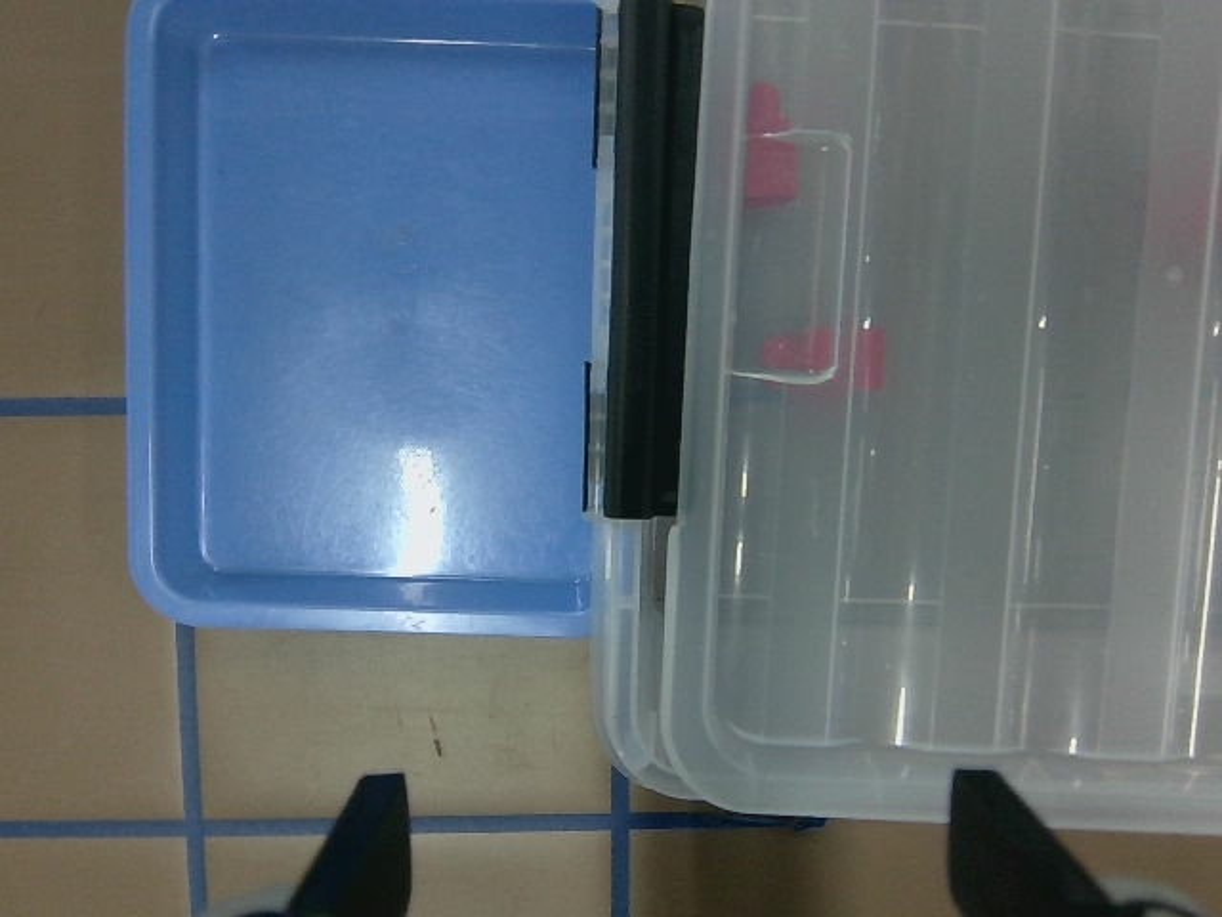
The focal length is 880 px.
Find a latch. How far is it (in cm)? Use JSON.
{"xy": [640, 268], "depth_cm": 29.9}
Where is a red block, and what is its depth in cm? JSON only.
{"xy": [821, 352], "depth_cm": 33.1}
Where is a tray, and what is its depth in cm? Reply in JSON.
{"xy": [384, 325], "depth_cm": 46.7}
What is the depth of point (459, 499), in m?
0.475
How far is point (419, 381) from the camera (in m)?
0.470
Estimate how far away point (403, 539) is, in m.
0.476
